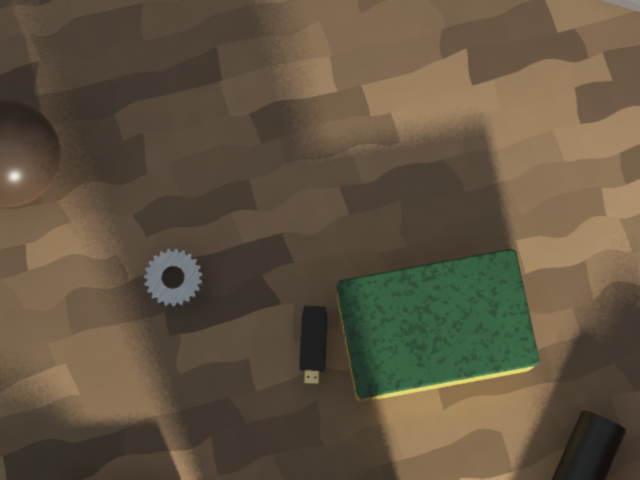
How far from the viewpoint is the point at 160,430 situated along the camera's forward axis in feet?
2.403

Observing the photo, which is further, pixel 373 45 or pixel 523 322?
pixel 373 45

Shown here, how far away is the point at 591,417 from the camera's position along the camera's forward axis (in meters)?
0.710

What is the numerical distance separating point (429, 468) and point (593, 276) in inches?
5.36

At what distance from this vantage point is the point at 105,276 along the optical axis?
74.7 cm

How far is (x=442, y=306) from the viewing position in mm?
709

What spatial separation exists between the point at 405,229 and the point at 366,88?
0.269ft

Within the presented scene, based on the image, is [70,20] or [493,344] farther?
[70,20]

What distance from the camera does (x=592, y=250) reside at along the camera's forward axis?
74.9 centimetres

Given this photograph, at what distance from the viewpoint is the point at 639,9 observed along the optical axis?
76.8 centimetres

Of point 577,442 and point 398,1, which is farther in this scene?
point 398,1

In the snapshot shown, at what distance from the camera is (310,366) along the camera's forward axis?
2.394ft

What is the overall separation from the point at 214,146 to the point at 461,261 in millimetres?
152

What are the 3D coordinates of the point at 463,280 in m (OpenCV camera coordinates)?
(0.074, 0.021, 0.712)

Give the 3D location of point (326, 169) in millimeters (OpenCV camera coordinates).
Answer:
(4, -39, 757)

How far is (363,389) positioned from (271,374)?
6.0 centimetres

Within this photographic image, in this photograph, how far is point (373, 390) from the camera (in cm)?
70.2
